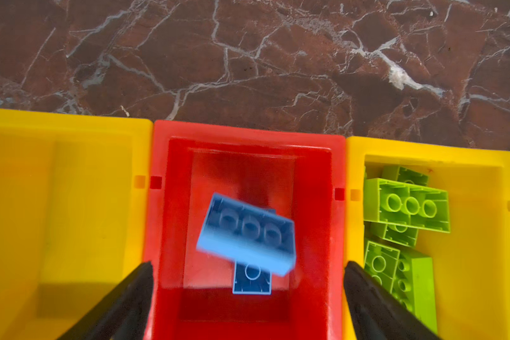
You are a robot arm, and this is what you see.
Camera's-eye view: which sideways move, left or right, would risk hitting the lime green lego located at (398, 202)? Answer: right
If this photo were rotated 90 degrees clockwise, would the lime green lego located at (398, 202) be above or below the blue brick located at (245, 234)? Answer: below
